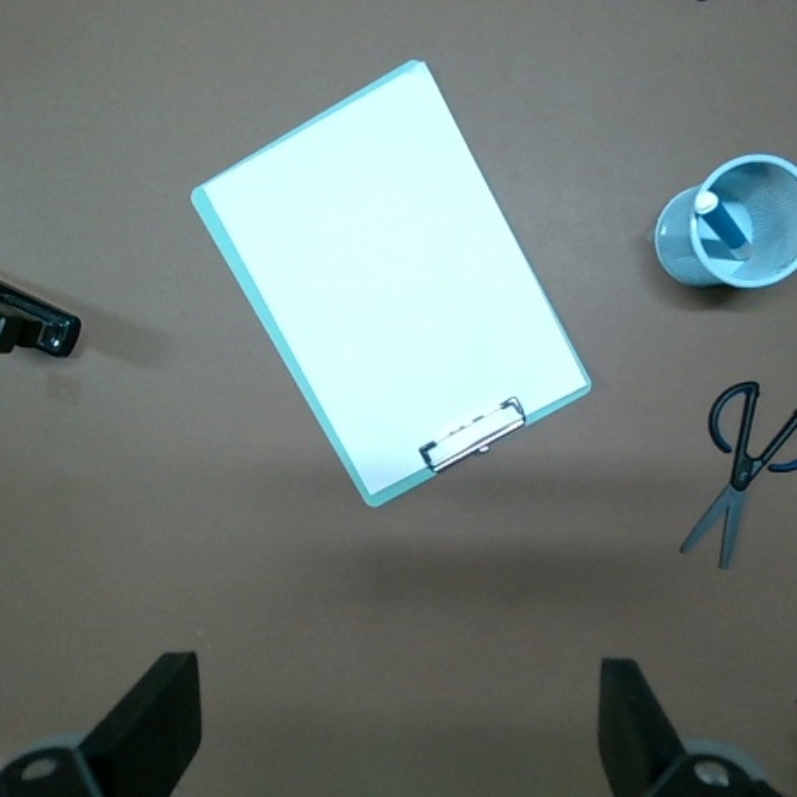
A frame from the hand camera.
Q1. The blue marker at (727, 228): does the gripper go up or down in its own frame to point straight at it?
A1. Go up.

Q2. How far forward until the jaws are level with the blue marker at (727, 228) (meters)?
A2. Looks like 0.349 meters.

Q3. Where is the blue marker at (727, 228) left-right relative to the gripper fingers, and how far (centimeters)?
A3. Approximately 21.5 centimeters to the right.

